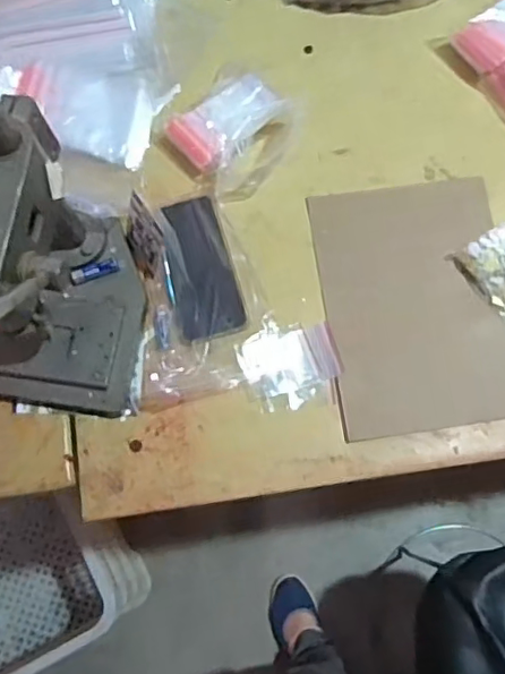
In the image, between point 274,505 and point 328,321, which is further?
point 274,505

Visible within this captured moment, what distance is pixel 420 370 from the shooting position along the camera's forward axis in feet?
2.24

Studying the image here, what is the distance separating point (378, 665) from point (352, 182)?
39.61 inches

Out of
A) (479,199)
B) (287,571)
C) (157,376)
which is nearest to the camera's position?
(157,376)

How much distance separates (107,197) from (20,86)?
0.17 metres

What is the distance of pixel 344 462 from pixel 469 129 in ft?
1.36

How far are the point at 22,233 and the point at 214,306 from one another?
21.8cm

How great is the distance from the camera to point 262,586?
1.32 meters

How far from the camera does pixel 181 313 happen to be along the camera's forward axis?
0.68 metres

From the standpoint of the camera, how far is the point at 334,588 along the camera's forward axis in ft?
4.32

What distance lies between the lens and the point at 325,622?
4.223 ft

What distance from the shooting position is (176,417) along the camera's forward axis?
0.67m

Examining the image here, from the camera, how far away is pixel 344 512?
4.461 feet

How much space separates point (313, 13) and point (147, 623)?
1.17 metres

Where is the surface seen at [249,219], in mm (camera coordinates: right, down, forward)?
(-2, -132, 728)

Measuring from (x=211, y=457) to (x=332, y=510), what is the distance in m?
0.77

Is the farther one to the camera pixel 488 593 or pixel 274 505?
pixel 274 505

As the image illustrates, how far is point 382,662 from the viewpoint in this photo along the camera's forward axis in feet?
4.17

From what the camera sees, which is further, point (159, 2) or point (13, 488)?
point (159, 2)

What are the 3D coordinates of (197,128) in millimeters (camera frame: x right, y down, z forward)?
(-60, -232, 728)

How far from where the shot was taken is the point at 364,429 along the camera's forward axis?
0.65m

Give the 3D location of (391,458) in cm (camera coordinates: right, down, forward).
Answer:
(14.3, 12.4, 64.4)

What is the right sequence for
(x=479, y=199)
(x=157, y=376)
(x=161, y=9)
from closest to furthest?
(x=157, y=376) → (x=479, y=199) → (x=161, y=9)
